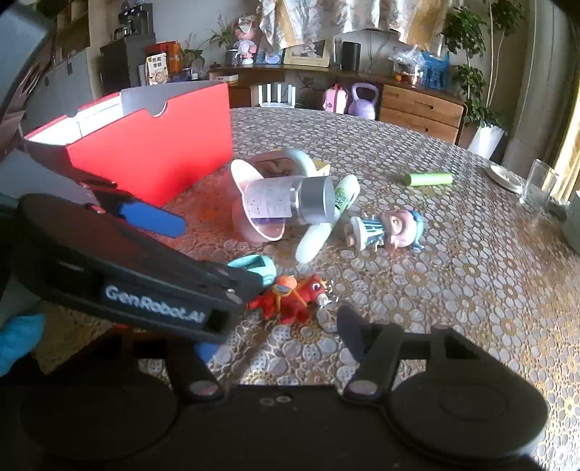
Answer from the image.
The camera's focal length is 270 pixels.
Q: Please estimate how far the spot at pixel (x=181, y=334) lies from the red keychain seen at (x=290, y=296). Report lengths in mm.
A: 95
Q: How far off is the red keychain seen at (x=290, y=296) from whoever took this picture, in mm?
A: 170
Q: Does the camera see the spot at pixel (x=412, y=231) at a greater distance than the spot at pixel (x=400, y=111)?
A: no
